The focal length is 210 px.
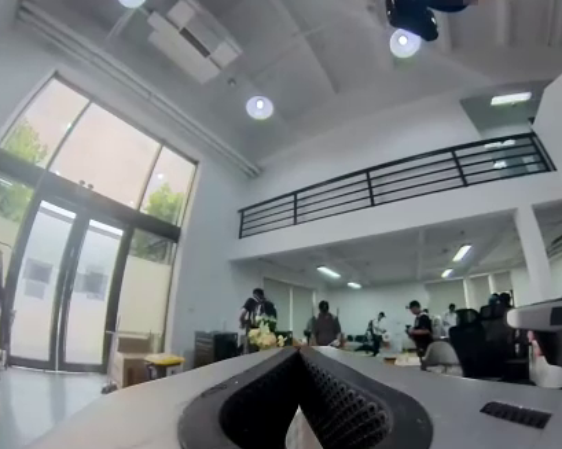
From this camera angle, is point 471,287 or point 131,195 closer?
point 131,195

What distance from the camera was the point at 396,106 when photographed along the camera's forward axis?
354.6 cm

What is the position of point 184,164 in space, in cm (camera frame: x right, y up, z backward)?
(-211.5, 135.6, -436.3)

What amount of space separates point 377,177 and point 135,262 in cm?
431.1

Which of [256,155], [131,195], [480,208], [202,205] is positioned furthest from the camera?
[256,155]

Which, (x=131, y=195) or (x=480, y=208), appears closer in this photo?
(x=480, y=208)

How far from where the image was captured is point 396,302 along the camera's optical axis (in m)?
6.230

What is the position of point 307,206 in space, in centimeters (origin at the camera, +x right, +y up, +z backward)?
(50.3, 35.0, -400.3)

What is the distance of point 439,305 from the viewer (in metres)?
5.478

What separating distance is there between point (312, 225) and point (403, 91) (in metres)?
3.440

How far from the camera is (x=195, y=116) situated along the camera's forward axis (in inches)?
165.30

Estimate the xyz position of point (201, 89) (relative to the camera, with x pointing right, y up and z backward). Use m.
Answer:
(-1.766, 2.998, -4.121)

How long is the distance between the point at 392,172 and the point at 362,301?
530.8 cm

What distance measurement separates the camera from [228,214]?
4750 mm

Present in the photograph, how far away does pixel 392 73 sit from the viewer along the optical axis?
12.554ft

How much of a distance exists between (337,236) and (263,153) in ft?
10.074

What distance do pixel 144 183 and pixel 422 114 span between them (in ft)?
17.440

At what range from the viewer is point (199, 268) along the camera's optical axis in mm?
3818

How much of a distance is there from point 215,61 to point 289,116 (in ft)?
7.448

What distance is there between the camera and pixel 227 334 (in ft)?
9.838

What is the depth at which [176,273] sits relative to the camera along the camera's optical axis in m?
3.467

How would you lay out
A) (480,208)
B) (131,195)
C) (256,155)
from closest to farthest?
(480,208) → (131,195) → (256,155)
